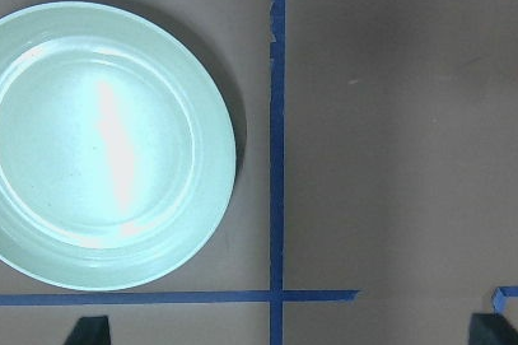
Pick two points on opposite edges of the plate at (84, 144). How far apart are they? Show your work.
True size ≈ 19.7 cm
Opposite edges: (84, 3), (84, 289)
Size in the image = 289 - 3 = 286 px
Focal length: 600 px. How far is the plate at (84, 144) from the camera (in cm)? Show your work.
Depth = focal length × true size / size in the image = 600 × 19.7 / 286 = 41.3 cm
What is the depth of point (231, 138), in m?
0.390
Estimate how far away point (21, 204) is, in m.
0.418
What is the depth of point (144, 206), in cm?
42.0
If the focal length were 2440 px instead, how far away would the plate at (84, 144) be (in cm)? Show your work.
Depth = focal length × true size / size in the image = 2440 × 19.7 / 286 = 168.1 cm
